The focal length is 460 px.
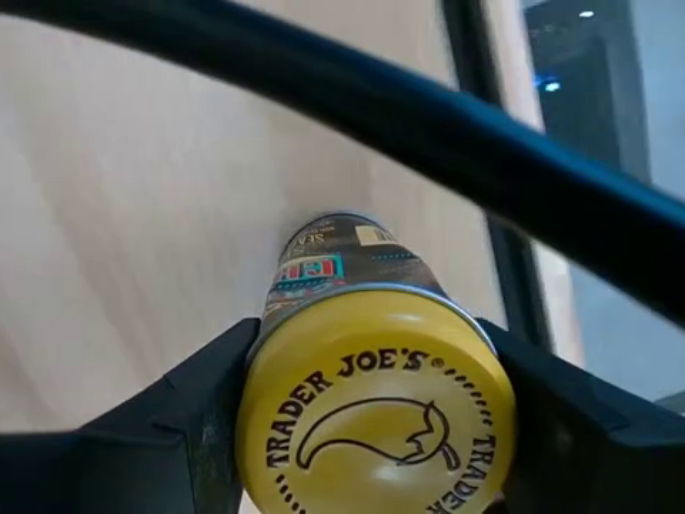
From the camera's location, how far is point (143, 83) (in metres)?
0.161

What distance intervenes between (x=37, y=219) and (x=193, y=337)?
7.6cm

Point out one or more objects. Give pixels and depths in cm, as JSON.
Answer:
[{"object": "yellow-lidded jar", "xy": [364, 384], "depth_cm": 7.7}]

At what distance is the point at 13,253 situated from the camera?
0.173m

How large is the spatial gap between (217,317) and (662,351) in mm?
1377

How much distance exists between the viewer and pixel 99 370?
0.195 meters

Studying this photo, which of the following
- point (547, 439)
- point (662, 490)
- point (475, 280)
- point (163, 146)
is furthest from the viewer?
point (475, 280)

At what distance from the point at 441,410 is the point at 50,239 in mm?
165

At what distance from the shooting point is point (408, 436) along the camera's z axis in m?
0.080

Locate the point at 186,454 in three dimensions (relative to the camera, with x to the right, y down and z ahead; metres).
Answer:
(-0.021, 0.026, 0.060)

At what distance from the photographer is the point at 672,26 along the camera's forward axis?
0.956 meters

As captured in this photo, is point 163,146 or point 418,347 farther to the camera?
point 163,146

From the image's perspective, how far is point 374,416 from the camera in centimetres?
7.8

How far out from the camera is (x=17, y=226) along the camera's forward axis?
0.170 meters

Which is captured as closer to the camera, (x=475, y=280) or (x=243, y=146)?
(x=243, y=146)

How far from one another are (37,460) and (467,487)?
0.233 ft

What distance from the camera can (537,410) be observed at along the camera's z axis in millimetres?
75

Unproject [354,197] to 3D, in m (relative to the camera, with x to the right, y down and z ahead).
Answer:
(0.005, -0.023, 0.185)
